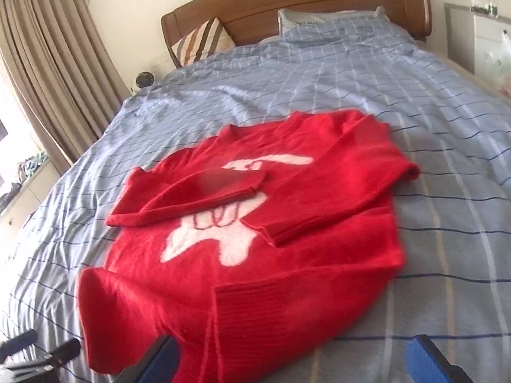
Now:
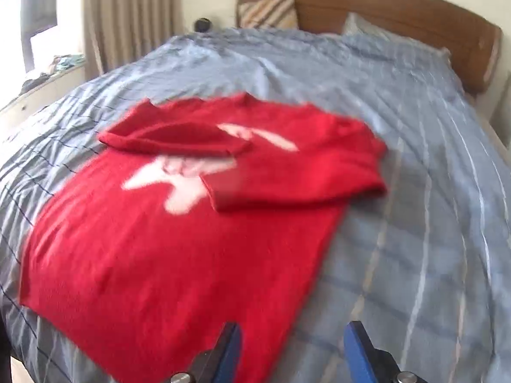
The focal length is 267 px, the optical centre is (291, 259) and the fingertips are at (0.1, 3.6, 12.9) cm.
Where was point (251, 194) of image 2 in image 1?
[301, 218]
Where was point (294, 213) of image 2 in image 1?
[351, 222]
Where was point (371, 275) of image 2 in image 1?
[444, 254]
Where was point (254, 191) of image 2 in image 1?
[302, 215]
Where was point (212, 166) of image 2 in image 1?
[244, 207]
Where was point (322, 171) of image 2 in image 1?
[352, 173]
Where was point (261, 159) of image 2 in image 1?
[287, 183]
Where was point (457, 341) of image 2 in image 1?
out of view
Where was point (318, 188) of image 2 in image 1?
[359, 191]
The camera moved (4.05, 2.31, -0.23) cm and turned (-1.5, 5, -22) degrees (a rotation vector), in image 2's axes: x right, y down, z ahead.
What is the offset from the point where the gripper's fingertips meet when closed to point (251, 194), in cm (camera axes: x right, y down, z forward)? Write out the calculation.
Match in image 1: (301, 218)
Lens distortion: small
With the camera's turn undone = (301, 218) rotated by (1.5, -5, 22) degrees = (294, 213)
Shift in x = 294 - 251 = 43 px
Pixels from centre = 294 - 291 = 3 px
Depth = (focal length × move right - pixels from centre × move ahead) / shift = (267 × 4.05 - 3 × (-0.23)) / 43 = (1081.35 - (-0.69)) / 43 = 1082.04 / 43 = 25.2 cm
Right of the camera ≈ -3.9 cm
Down from the camera ≈ -6.3 cm
Offset = (right, down, depth) - fingertips = (-3.9, -6.3, 25.2) - (0.1, 3.6, 12.9) = (-4.0, -9.9, 12.3) cm
Would closing now pinch that exact spot? no
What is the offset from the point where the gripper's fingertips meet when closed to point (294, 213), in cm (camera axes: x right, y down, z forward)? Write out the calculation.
Match in image 1: (351, 222)
Lens distortion: small
With the camera's turn undone = (351, 222) rotated by (1.5, -5, 22) degrees = (338, 236)
Shift in x = 338 - 294 = 44 px
Pixels from centre = 338 - 291 = 47 px
Depth = (focal length × move right - pixels from centre × move ahead) / shift = (267 × 4.05 - 47 × (-0.23)) / 44 = (1081.35 - (-10.81)) / 44 = 1092.16 / 44 = 24.8 cm
Right of the camera = (x - centre x) × depth / focal length = (294 - 291) × 24.8 / 267 = 0.3 cm
Down from the camera = (y - centre y) × depth / focal length = (213 - 259) × 24.8 / 267 = -4.3 cm
Offset = (right, down, depth) - fingertips = (0.3, -4.3, 24.8) - (0.1, 3.6, 12.9) = (0.2, -7.9, 11.9) cm
Would closing now pinch that exact spot? no
